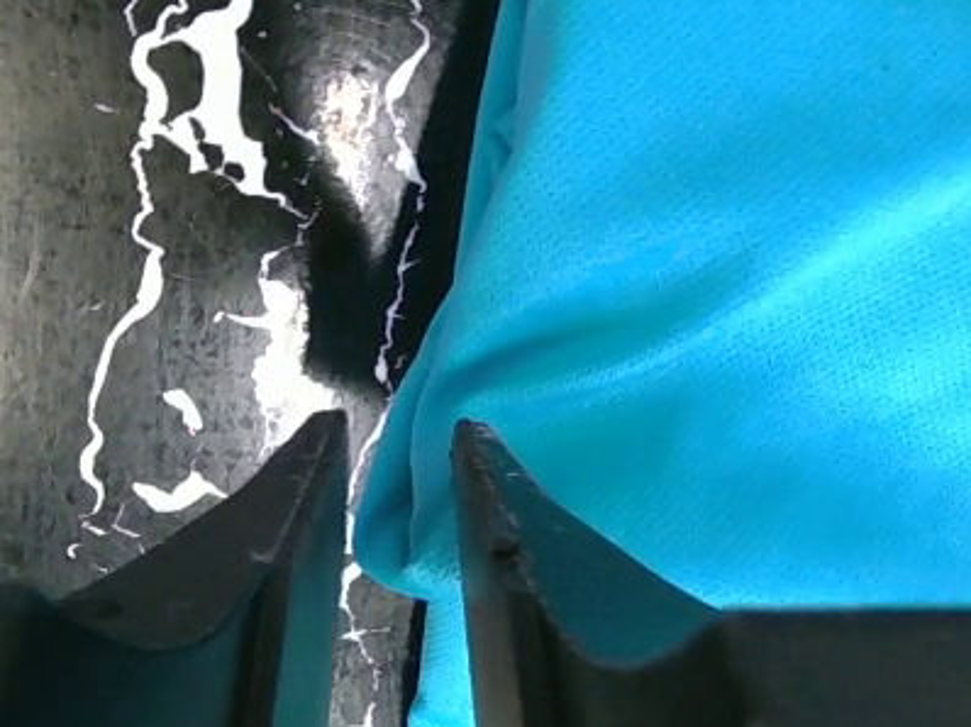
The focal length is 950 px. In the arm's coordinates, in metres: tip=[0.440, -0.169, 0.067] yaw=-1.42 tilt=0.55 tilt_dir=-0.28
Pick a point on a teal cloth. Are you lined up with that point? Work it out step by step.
Teal cloth: at (818, 303)
Going straight down, the gripper lands at: (340, 319)
Gap right in the image ≈ 0.073 m
Gap up in the image ≈ 0.016 m
Image right, in the arm's axes = (cos(yaw), sin(yaw)) = (cos(-1.42), sin(-1.42)) = (0.150, -0.989)
Image up, in the arm's axes = (-sin(yaw), cos(yaw)) = (0.989, 0.150)
Move = gap right · image right + gap up · image up = 0.073 · (0.150, -0.989) + 0.016 · (0.989, 0.150) = (0.027, -0.070) m
New position = tip + move = (0.440, -0.169) + (0.027, -0.070) = (0.467, -0.239) m
Distance to move = √(0.027² + (-0.070)²) = 0.075 m
Lined up (within 0.02 m)? 0.075 ≥ 0.02, so no
